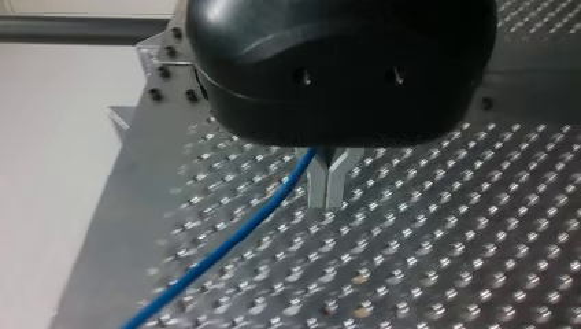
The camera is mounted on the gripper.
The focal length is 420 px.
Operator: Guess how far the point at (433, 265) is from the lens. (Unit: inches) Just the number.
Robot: 9.9
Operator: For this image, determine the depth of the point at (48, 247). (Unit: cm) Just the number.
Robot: 26.7
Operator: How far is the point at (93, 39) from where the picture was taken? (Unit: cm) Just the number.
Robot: 46.4
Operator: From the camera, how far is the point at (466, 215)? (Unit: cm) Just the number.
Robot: 27.5
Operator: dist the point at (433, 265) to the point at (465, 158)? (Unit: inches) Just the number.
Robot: 3.8
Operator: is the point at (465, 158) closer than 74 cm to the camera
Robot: yes
